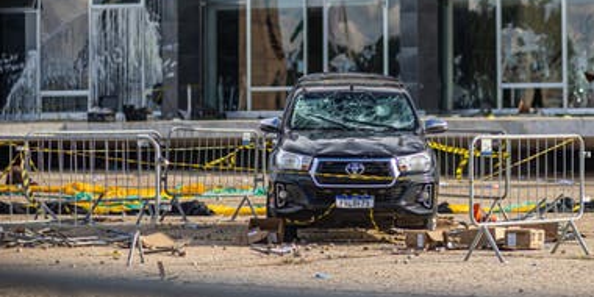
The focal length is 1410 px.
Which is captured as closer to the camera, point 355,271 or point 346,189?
point 355,271

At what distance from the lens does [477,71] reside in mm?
37305

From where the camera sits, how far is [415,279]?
1209cm

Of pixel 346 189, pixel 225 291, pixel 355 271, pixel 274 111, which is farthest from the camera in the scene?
pixel 274 111

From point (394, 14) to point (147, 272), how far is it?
84.7ft

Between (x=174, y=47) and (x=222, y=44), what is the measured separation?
1483 mm

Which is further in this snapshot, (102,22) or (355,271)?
(102,22)

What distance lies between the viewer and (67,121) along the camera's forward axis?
39.3 metres

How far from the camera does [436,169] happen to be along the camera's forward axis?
1582 centimetres

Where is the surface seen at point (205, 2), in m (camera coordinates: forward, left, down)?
(40.72, 2.63, -4.21)

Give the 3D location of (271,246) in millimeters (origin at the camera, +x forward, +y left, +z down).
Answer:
(15316, 278, 1059)

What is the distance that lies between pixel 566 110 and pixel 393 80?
1855cm

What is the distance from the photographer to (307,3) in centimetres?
3916

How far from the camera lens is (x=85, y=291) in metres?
3.38

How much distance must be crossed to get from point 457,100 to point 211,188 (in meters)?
18.2

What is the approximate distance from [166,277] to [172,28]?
1115 inches

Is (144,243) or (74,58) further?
(74,58)

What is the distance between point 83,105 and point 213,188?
73.3ft

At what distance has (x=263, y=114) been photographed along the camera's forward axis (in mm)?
39508

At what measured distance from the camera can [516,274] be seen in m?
12.4

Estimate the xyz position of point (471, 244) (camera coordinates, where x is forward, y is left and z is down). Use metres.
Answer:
(13.98, -1.74, 0.96)

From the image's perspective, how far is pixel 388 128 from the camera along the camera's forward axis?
1682cm

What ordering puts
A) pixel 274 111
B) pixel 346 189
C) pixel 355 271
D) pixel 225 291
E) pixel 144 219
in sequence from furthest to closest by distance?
pixel 274 111, pixel 144 219, pixel 346 189, pixel 355 271, pixel 225 291
